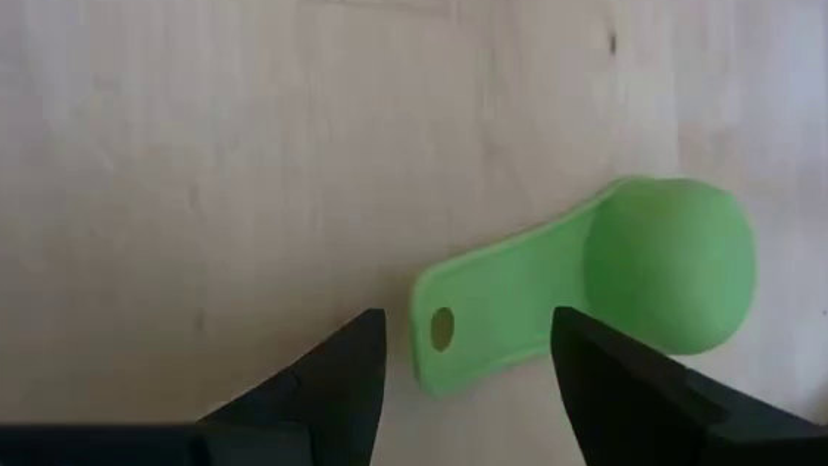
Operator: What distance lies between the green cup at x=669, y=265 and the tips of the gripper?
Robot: Approx. 62 millimeters
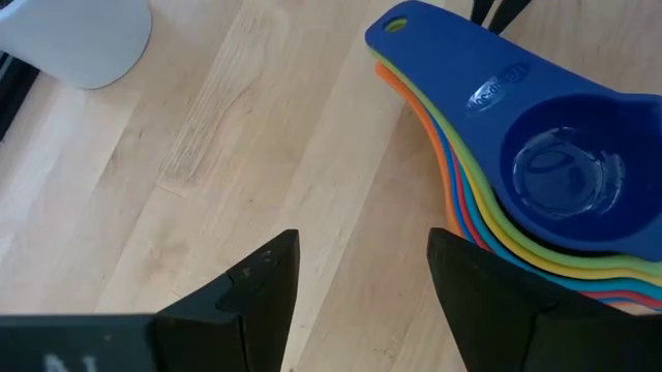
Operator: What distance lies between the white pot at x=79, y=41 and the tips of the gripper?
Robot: Approx. 246 millimeters
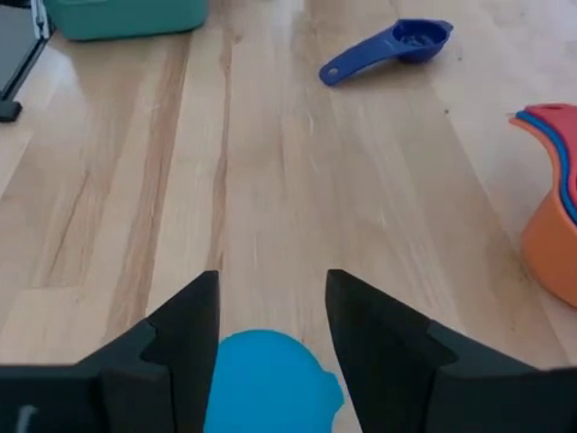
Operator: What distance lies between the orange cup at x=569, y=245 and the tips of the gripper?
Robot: Approx. 184 millimeters
